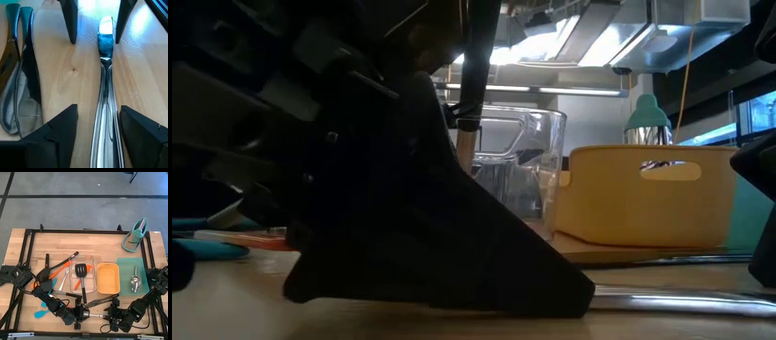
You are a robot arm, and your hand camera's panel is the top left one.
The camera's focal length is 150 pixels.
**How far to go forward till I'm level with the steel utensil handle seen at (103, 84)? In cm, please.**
2.5 centimeters

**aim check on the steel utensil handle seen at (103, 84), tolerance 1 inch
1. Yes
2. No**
1

